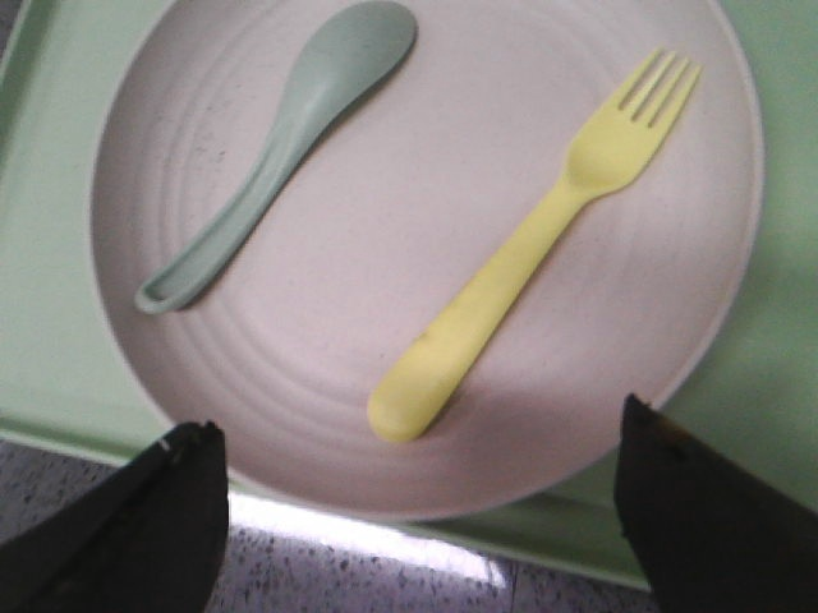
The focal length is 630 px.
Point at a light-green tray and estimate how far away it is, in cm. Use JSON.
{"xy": [69, 399], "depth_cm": 24.4}
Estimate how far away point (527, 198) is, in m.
0.224
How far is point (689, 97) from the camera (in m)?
0.207
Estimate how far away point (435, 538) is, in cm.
20.5
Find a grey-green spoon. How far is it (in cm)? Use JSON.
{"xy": [353, 51], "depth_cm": 23.2}
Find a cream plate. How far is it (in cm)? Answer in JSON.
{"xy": [401, 203], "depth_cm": 23.2}
